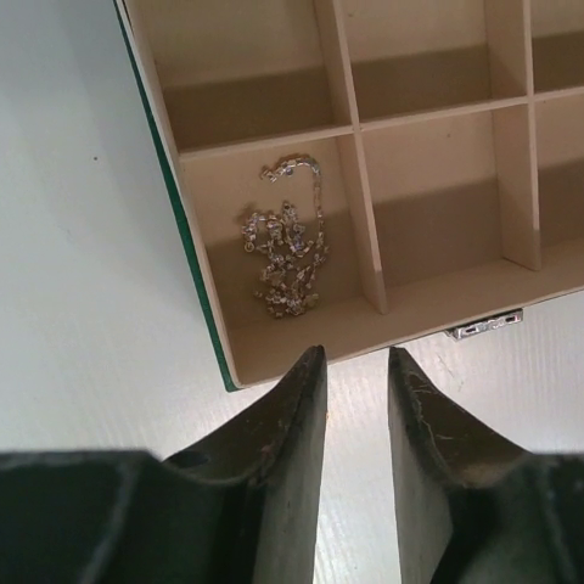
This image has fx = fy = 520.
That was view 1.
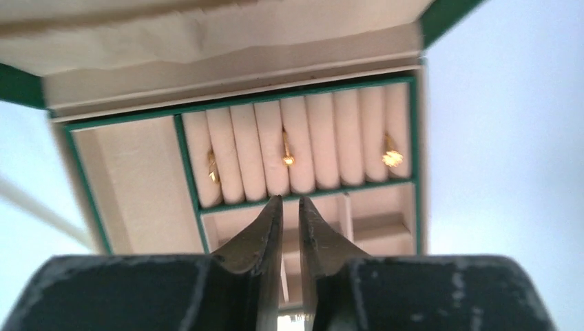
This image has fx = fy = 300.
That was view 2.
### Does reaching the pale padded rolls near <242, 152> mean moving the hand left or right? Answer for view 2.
left

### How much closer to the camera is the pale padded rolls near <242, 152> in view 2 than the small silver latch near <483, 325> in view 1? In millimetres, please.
38

